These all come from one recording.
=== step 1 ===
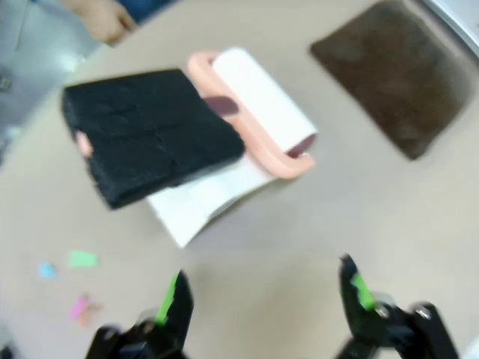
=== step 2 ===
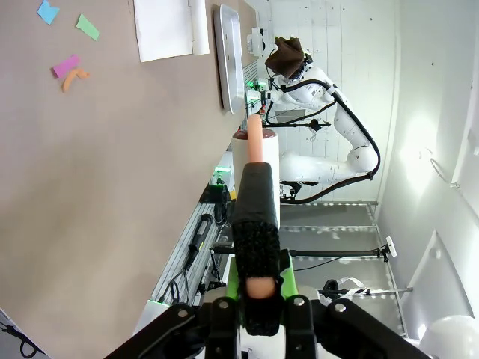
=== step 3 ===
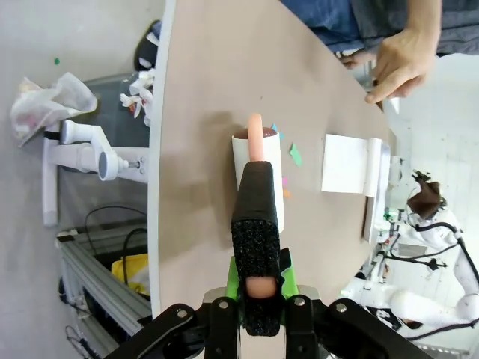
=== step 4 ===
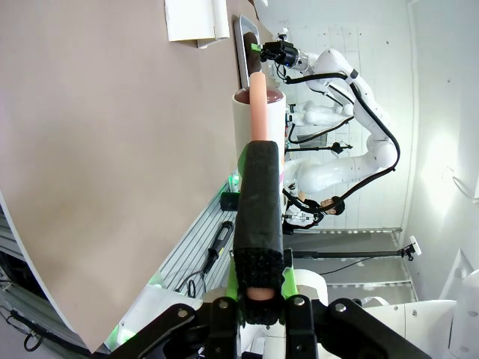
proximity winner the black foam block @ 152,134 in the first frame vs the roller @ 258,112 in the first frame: The black foam block.
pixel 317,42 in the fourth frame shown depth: 327.2 centimetres.
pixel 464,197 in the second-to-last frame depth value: 267.8 centimetres.
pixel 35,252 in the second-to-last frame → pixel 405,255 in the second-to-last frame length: 313.0 centimetres.
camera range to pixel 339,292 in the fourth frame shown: 310.1 centimetres.
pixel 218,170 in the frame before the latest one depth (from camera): 25.5 centimetres.
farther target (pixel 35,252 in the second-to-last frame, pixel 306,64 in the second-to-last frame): Pixel 35,252 in the second-to-last frame.
